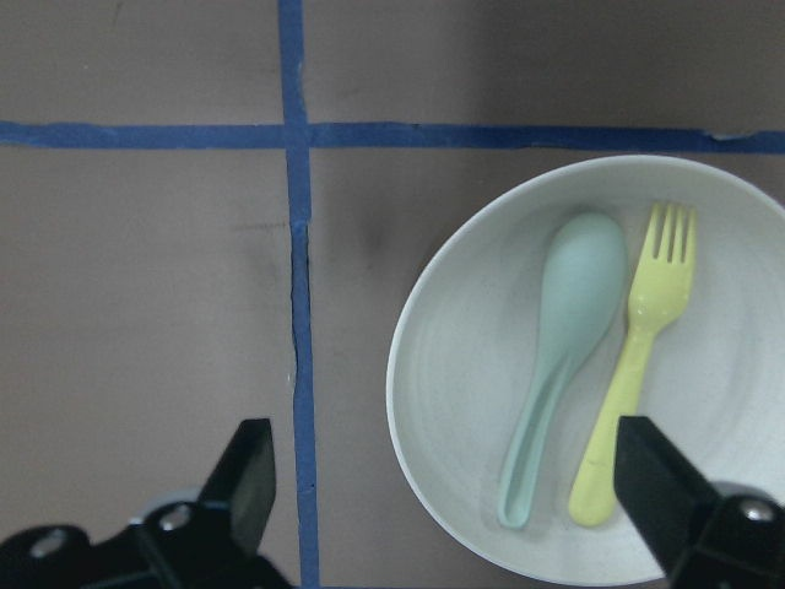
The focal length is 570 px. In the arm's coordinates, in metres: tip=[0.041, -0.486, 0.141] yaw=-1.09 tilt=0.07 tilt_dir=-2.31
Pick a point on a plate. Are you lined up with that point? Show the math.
Plate: at (464, 340)
Spot straight below the gripper: (427, 318)
Error right in the picture ≈ 0.017 m
Error up in the picture ≈ -0.015 m
Picture right, in the arm's axes = (cos(yaw), sin(yaw)) = (cos(-1.09), sin(-1.09)) = (0.462, -0.887)
Picture up, in the arm's axes = (-sin(yaw), cos(yaw)) = (0.887, 0.462)
Move = error right * picture right + error up * picture up = 0.017 * (0.462, -0.887) + (-0.015) * (0.887, 0.462) = (-0.005, -0.022) m
New position = tip + move = (0.041, -0.486) + (-0.005, -0.022) = (0.036, -0.508) m
Length of the move = sqrt((-0.005)^2 + (-0.022)^2) = 0.023 m
Lined up (within 0.02 m)? 0.023 >= 0.02, so no
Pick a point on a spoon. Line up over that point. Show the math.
Spoon: at (584, 275)
Spot straight below the gripper: (427, 318)
Error right in the picture ≈ 0.065 m
Error up in the picture ≈ 0.021 m
Picture right, in the arm's axes = (cos(yaw), sin(yaw)) = (cos(-1.09), sin(-1.09)) = (0.462, -0.887)
Picture up, in the arm's axes = (-sin(yaw), cos(yaw)) = (0.887, 0.462)
Move = error right * picture right + error up * picture up = 0.065 * (0.462, -0.887) + 0.021 * (0.887, 0.462) = (0.049, -0.048) m
New position = tip + move = (0.041, -0.486) + (0.049, -0.048) = (0.090, -0.534) m
Length of the move = sqrt(0.049^2 + (-0.048)^2) = 0.069 m
Already lined up (within 0.02 m)? 0.069 >= 0.02, so no
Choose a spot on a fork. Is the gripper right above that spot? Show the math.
Fork: at (660, 288)
Spot straight below the gripper: (427, 318)
Error right in the picture ≈ 0.099 m
Error up in the picture ≈ 0.014 m
Picture right, in the arm's axes = (cos(yaw), sin(yaw)) = (cos(-1.09), sin(-1.09)) = (0.462, -0.887)
Picture up, in the arm's axes = (-sin(yaw), cos(yaw)) = (0.887, 0.462)
Move = error right * picture right + error up * picture up = 0.099 * (0.462, -0.887) + 0.014 * (0.887, 0.462) = (0.058, -0.081) m
New position = tip + move = (0.041, -0.486) + (0.058, -0.081) = (0.099, -0.567) m
Length of the move = sqrt(0.058^2 + (-0.081)^2) = 0.100 m
Lined up (within 0.02 m)? 0.100 >= 0.02, so no
